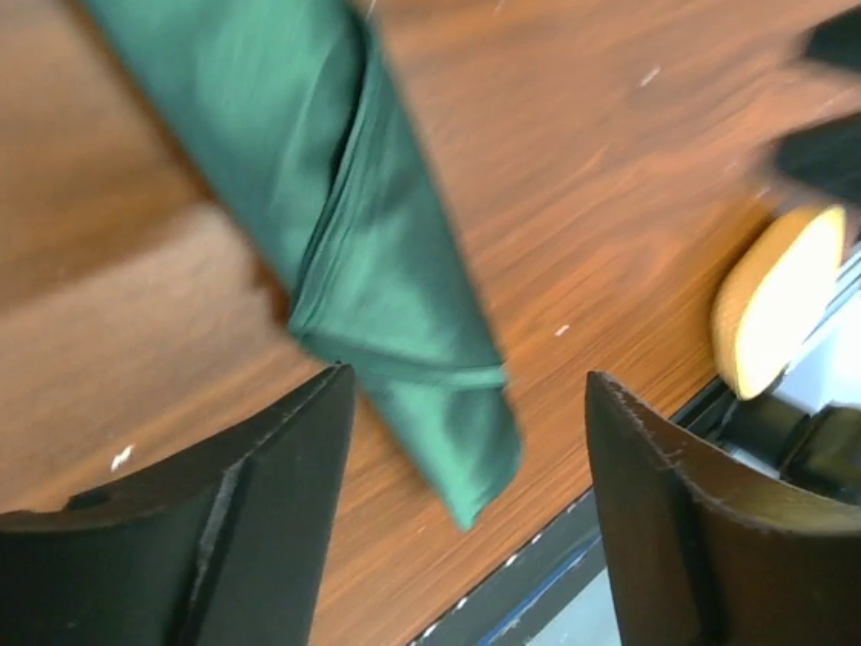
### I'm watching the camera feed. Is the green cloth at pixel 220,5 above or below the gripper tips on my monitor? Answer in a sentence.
In the picture, the green cloth at pixel 220,5 is above the gripper tips.

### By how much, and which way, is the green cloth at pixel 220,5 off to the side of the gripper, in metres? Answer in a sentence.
Lining my fingers up with the green cloth at pixel 220,5 takes a sideways move of 0.061 metres left.

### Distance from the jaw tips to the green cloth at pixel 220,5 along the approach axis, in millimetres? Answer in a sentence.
The forward offset of the green cloth at pixel 220,5 from the gripper's fingertips along the approach axis is 68 millimetres.

